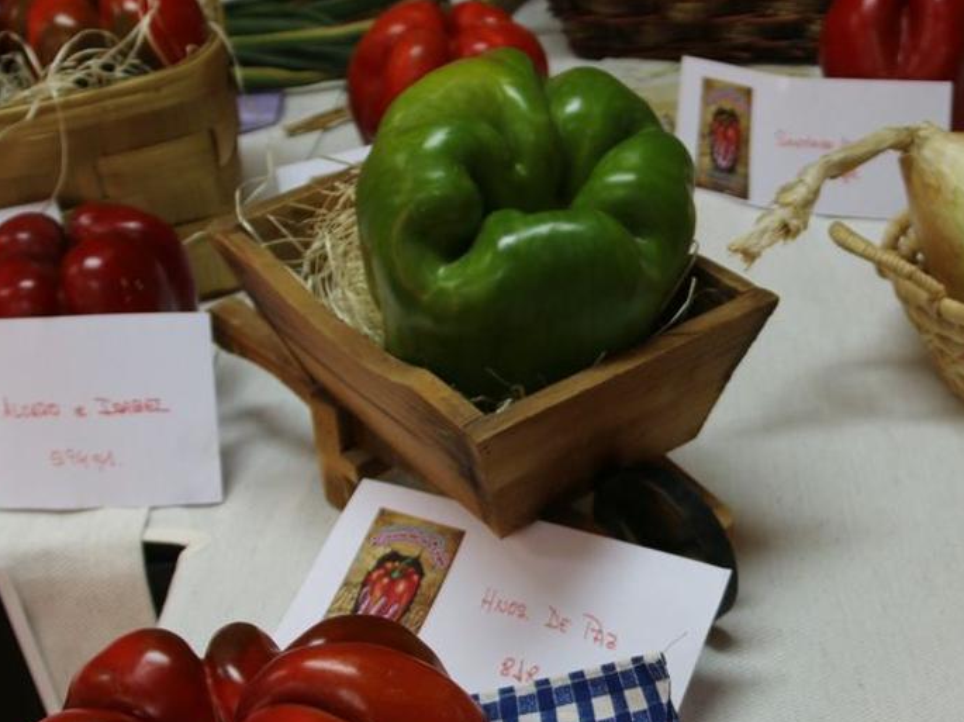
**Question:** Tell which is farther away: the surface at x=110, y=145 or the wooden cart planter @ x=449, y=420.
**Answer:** surface at x=110, y=145

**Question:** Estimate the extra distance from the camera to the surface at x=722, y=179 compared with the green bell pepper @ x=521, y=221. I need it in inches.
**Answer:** 16.7

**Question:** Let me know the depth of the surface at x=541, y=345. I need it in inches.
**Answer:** 38.0

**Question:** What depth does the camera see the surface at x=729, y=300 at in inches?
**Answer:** 39.9

